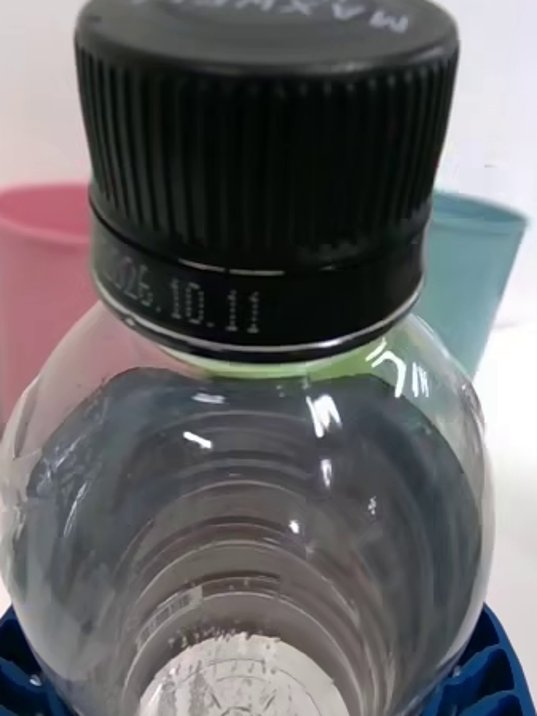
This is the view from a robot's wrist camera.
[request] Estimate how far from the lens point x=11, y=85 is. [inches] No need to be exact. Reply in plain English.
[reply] The distance from the camera to point x=11, y=85 is 17 in.
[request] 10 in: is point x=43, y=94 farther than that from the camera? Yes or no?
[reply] yes
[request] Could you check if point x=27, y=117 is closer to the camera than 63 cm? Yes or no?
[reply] yes
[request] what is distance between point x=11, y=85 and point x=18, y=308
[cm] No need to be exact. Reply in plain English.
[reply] The direct distance between point x=11, y=85 and point x=18, y=308 works out to 18 cm.
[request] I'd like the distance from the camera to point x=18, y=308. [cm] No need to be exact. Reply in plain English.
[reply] In this image, the depth of point x=18, y=308 is roughly 38 cm.
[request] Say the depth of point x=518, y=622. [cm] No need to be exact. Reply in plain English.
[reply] From where the picture was taken, point x=518, y=622 is about 43 cm away.
